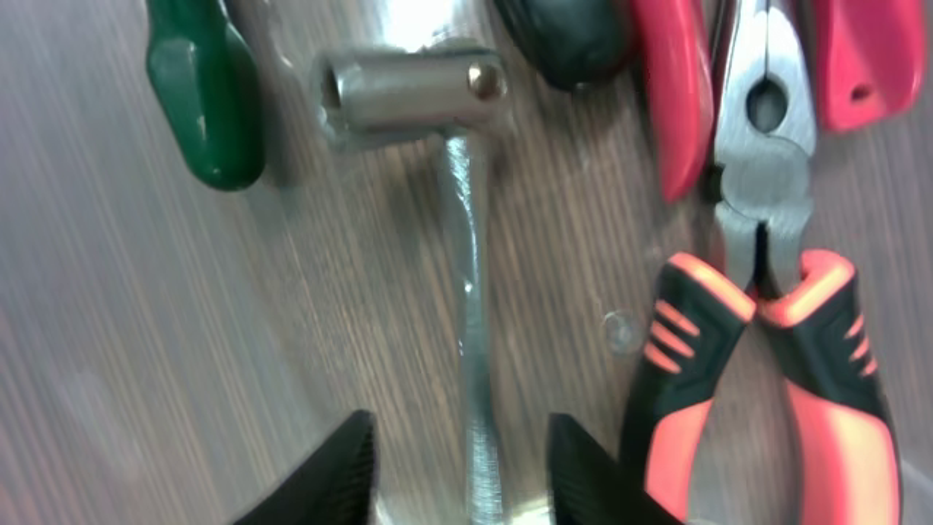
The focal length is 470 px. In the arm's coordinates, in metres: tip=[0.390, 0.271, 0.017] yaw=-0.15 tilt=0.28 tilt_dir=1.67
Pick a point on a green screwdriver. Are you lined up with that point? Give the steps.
Green screwdriver: pixel (198, 57)
Going straight down, the gripper lands at: (469, 378)
Offset right in the picture ≈ -0.055 m
Offset up in the picture ≈ 0.076 m
Picture right, in the arm's axes = (cos(yaw), sin(yaw)) = (cos(-0.15), sin(-0.15)) = (0.989, -0.149)
Picture up, in the arm's axes = (-sin(yaw), cos(yaw)) = (0.149, 0.989)
Move = offset right × picture right + offset up × picture up = -0.055 × (0.989, -0.149) + 0.076 × (0.149, 0.989) = (-0.043, 0.083) m
Target = tip + move = (0.390, 0.271) + (-0.043, 0.083) = (0.347, 0.354) m
Distance to move = √((-0.043)² + 0.083²) = 0.093 m
Lined up (within 0.02 m)? 0.093 ≥ 0.02, so no
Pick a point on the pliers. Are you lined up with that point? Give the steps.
Pliers: pixel (789, 283)
Going straight down, the gripper lands at: (469, 378)
Offset right in the picture ≈ 0.067 m
Offset up in the picture ≈ 0.029 m
Picture right, in the arm's axes = (cos(yaw), sin(yaw)) = (cos(-0.15), sin(-0.15)) = (0.989, -0.149)
Picture up, in the arm's axes = (-sin(yaw), cos(yaw)) = (0.149, 0.989)
Move = offset right × picture right + offset up × picture up = 0.067 × (0.989, -0.149) + 0.029 × (0.149, 0.989) = (0.071, 0.019) m
Target = tip + move = (0.390, 0.271) + (0.071, 0.019) = (0.461, 0.290) m
Distance to move = √(0.071² + 0.019²) = 0.073 m
Lined up (within 0.02 m)? 0.073 ≥ 0.02, so no
